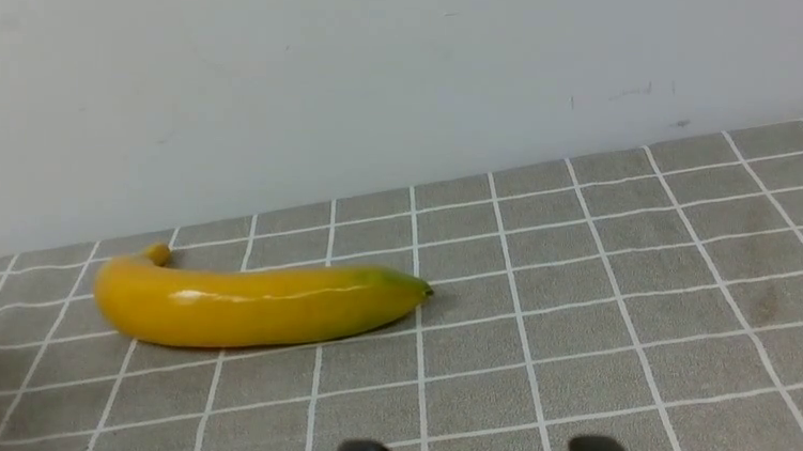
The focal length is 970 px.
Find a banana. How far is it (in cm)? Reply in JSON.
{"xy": [180, 308], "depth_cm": 45.9}
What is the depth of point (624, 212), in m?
0.535
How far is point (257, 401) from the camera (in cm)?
43.2
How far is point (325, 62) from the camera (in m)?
0.558
